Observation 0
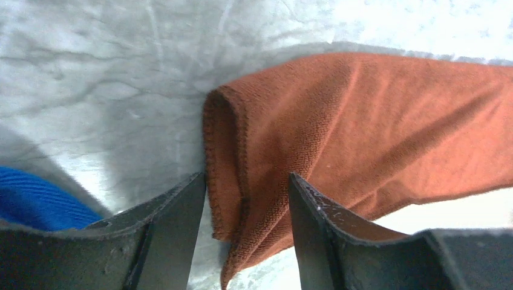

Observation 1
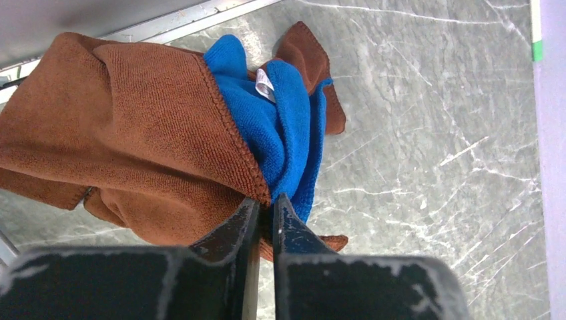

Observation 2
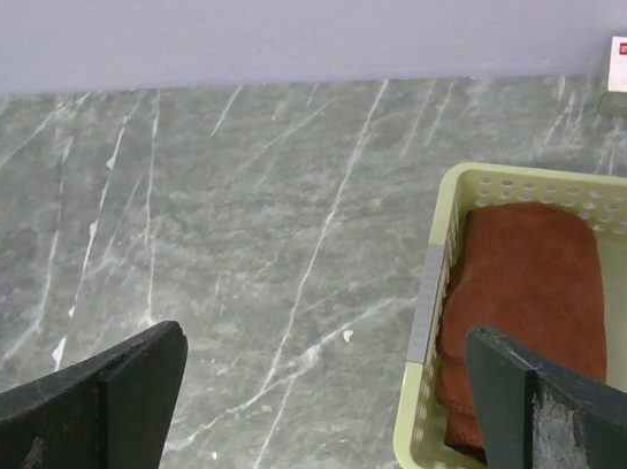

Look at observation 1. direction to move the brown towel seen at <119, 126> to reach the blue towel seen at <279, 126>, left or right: right
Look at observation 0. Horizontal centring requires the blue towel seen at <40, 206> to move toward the right.
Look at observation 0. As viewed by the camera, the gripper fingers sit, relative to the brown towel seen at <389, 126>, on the left.
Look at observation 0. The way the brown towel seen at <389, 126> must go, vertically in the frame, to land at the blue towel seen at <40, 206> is down.
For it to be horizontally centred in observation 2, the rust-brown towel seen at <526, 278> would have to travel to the left.
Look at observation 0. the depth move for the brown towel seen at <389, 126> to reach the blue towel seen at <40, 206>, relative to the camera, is closer
